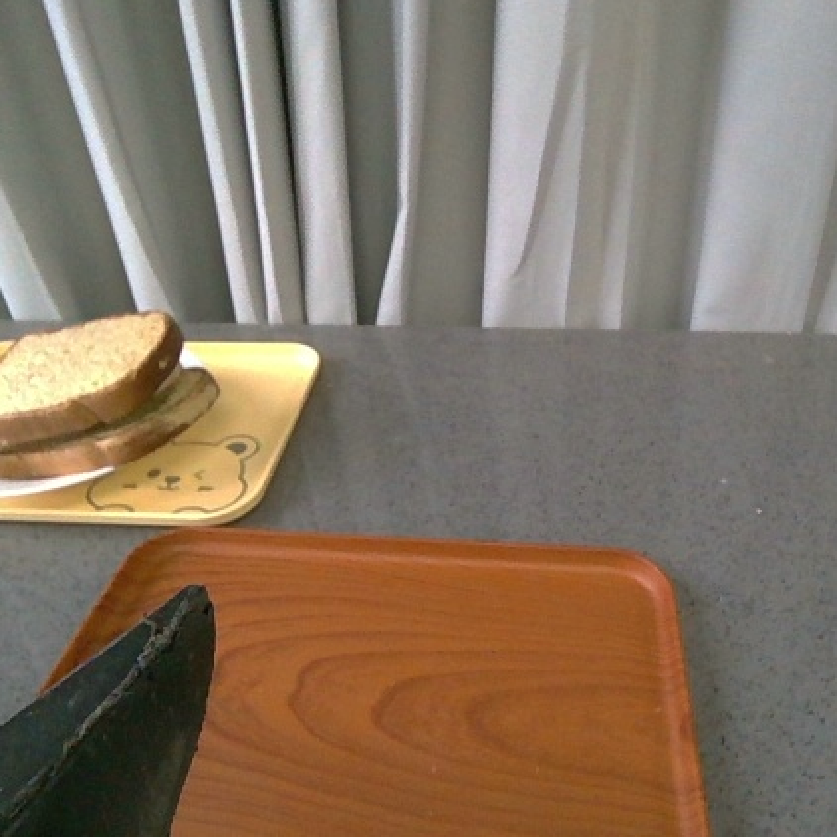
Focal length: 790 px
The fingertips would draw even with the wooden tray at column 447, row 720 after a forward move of 0.176 m.
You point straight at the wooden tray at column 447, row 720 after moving 0.022 m to the left and 0.231 m down.
